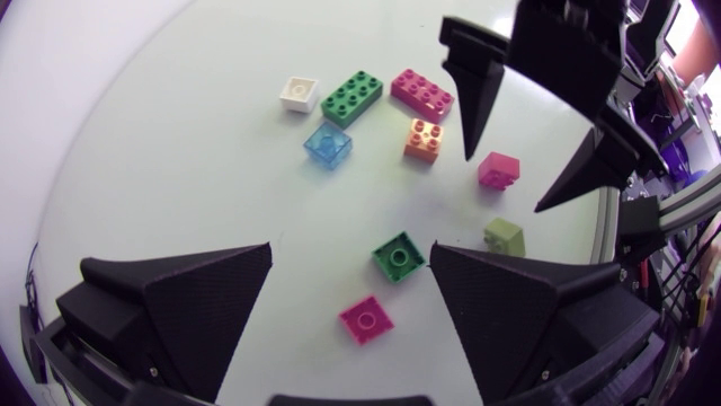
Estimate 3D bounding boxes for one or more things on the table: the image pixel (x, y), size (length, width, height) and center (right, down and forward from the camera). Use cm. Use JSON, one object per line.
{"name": "green toy brick", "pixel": [399, 257], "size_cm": [3.1, 3.1, 2.2], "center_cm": [3.0, 4.5, 20.1]}
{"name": "pink toy brick", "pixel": [498, 170], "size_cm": [3.2, 2.3, 3.1], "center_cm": [12.8, -2.6, 21.6]}
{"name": "orange toy brick", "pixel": [424, 141], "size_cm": [3.5, 3.1, 2.3], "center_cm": [6.0, -5.6, 23.1]}
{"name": "translucent blue toy brick", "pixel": [329, 146], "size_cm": [3.5, 3.3, 2.3], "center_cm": [-2.8, -4.8, 22.9]}
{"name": "white toy brick", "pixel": [301, 95], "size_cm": [3.6, 3.6, 2.3], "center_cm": [-6.2, -11.1, 24.9]}

